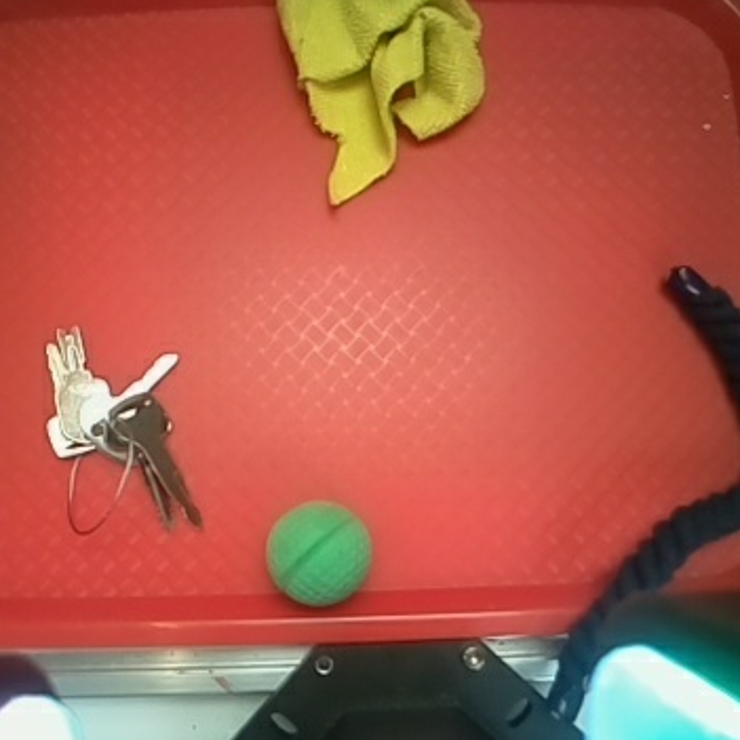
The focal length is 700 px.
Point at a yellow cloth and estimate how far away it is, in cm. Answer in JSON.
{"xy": [380, 45], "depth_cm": 32.7}
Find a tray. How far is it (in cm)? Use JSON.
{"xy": [549, 254], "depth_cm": 33.7}
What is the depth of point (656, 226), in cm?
33.9
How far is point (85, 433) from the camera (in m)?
0.324
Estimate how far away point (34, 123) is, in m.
0.340
